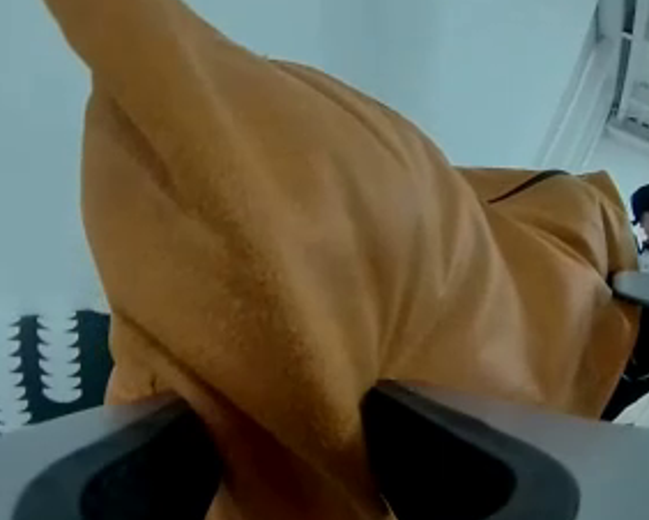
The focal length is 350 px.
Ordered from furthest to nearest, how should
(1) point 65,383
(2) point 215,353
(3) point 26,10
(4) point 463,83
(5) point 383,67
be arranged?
(4) point 463,83
(5) point 383,67
(1) point 65,383
(3) point 26,10
(2) point 215,353

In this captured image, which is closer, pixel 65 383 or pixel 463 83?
pixel 65 383

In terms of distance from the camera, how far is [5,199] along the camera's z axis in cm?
25.7

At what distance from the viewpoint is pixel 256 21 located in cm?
33.7

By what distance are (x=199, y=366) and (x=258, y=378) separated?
15 mm

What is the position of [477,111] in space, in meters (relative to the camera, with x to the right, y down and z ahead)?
(0.417, -0.388, 0.847)

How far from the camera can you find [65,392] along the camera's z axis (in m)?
0.33

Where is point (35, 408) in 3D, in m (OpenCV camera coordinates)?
(-0.319, 0.178, 0.306)

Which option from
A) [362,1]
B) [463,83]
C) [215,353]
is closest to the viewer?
[215,353]

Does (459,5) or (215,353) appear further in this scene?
(459,5)

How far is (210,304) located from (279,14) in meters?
0.41

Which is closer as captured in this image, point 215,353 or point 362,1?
point 215,353

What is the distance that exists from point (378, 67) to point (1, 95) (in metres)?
0.51

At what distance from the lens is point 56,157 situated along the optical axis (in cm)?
27.4

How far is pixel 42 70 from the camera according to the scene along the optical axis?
222 millimetres

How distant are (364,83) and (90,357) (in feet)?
1.80

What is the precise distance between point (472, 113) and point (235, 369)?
0.95 metres

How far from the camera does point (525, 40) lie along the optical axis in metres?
0.84

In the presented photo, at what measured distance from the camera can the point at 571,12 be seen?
102.8 cm

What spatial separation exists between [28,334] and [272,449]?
15.50 inches

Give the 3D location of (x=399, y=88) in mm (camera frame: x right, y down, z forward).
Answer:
(140, -306, 576)

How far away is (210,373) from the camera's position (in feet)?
0.27

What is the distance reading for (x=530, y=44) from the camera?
0.88 m
